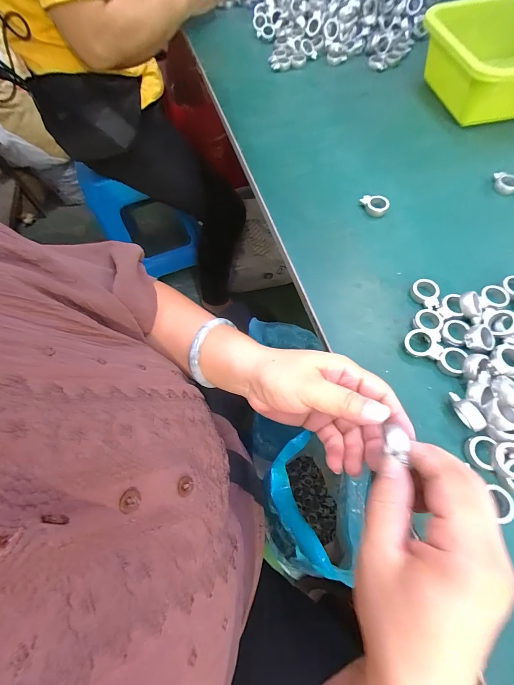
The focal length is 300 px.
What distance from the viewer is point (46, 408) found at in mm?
169

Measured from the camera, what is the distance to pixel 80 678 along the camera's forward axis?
0.135 metres

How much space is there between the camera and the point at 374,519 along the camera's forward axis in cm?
16.4

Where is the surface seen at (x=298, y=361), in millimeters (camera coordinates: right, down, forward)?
(31, 15, 225)

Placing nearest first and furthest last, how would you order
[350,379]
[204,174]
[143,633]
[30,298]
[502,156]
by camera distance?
[143,633] < [30,298] < [350,379] < [502,156] < [204,174]

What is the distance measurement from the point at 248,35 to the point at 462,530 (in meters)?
0.815

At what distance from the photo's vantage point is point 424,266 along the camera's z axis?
334mm

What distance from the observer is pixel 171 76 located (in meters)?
0.730

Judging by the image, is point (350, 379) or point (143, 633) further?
point (350, 379)

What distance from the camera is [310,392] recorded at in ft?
0.675

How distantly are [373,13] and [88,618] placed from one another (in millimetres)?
860

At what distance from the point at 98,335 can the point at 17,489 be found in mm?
110

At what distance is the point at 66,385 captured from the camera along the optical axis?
0.182m

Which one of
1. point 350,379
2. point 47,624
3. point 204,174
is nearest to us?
point 47,624

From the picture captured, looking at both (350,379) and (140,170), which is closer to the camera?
(350,379)

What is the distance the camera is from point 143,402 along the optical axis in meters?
0.213

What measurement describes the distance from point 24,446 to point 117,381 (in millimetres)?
64

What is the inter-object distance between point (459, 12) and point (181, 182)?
59.2cm

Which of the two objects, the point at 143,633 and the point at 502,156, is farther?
the point at 502,156

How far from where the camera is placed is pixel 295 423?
0.839ft

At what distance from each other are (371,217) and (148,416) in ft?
1.097

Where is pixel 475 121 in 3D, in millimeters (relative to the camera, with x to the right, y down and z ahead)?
(309, -312, 420)

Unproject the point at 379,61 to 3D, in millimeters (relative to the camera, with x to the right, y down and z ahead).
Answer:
(204, -468, 494)
